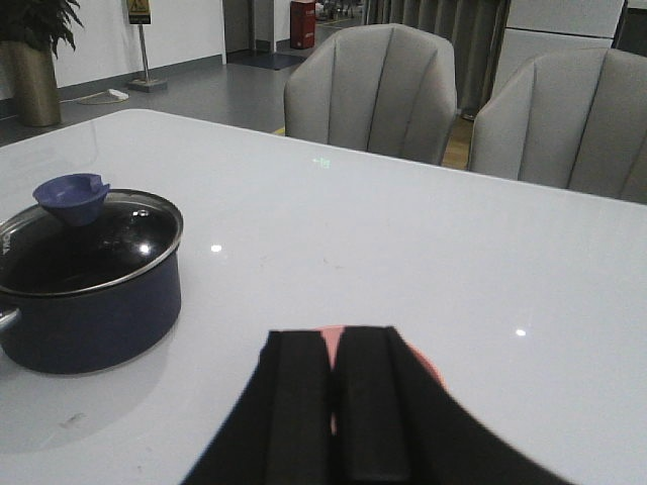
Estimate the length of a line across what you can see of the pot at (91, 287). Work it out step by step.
Actual span ≈ 16.7 cm
Opposite edges: (91, 174), (91, 370)
Apparent span = 370 - 174 = 196 px
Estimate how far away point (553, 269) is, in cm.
58.8
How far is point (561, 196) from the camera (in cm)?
76.5
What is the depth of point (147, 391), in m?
0.405
